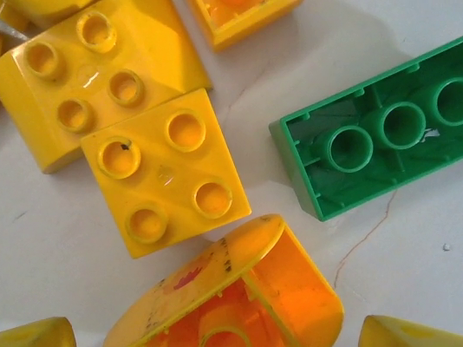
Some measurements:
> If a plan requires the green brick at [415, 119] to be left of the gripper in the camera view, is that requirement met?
No
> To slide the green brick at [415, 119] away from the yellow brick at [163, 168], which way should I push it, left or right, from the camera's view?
Right
